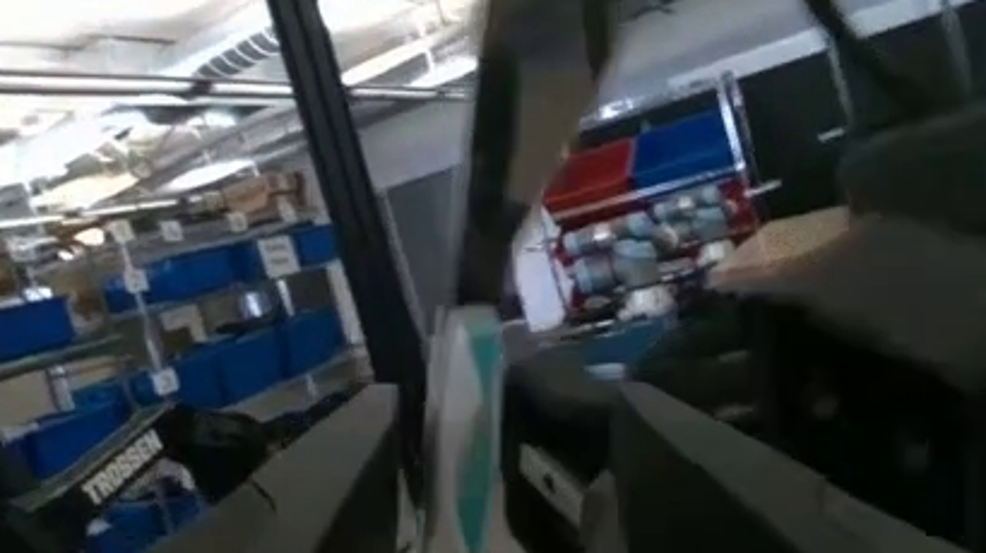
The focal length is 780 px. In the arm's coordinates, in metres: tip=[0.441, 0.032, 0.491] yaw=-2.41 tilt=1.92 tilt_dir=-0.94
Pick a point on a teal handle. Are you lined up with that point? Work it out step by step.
Teal handle: at (462, 443)
Where the gripper would land if lowered vertically: (504, 414)
Offset right in the picture ≈ -0.007 m
Offset up in the picture ≈ 0.000 m
Picture right, in the arm's axes = (cos(yaw), sin(yaw)) = (cos(-2.41), sin(-2.41)) = (-0.744, -0.668)
Picture up, in the arm's axes = (-sin(yaw), cos(yaw)) = (0.668, -0.744)
Move = offset right * picture right + offset up * picture up = -0.007 * (-0.744, -0.668) + 0.000 * (0.668, -0.744) = (0.005, 0.005) m
Goal = tip + move = (0.441, 0.032) + (0.005, 0.005) = (0.446, 0.037) m
Length of the move = sqrt(0.005^2 + 0.005^2) = 0.007 m
Lined up (within 0.02 m)? 0.007 < 0.02, so yes
